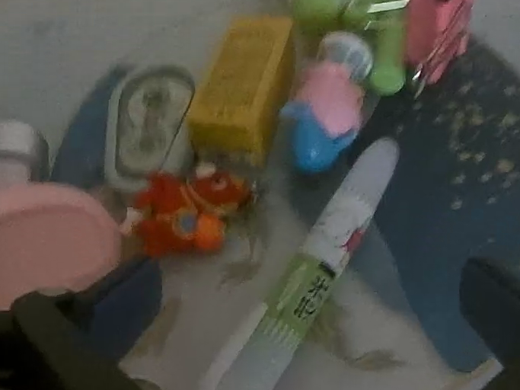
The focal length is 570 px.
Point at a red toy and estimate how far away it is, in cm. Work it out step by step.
Position in the image: (174, 215)
Endpoints: (130, 216), (245, 204)
Apparent size = √((245 - 130)² + (216 - 204)²) = 116 px
Actual size ≈ 4.7 cm
Depth = focal length × actual size / apparent size = 570 × 4.7 / 116 = 23.1 cm
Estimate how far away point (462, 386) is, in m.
0.182
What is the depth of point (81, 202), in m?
0.195
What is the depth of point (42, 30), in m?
0.326
